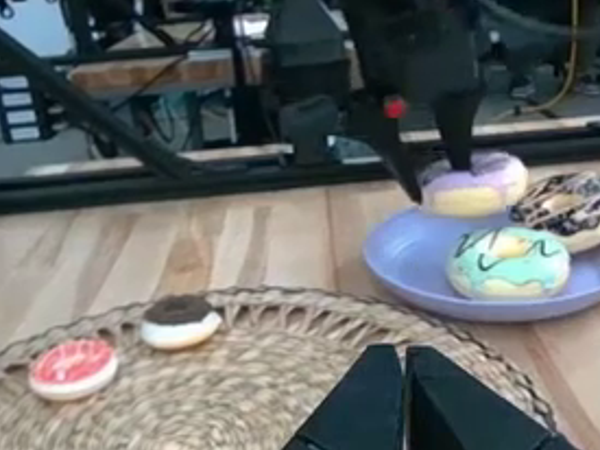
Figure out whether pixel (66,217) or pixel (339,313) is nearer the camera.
Pixel (339,313).
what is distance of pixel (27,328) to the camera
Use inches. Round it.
20 inches.
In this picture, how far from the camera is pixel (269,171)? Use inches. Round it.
30 inches.
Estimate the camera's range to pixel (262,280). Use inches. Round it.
22 inches.
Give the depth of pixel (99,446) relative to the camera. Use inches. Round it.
14 inches.
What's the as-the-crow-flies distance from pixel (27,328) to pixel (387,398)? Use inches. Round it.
19 inches.
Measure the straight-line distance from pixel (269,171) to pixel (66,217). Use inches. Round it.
8 inches.
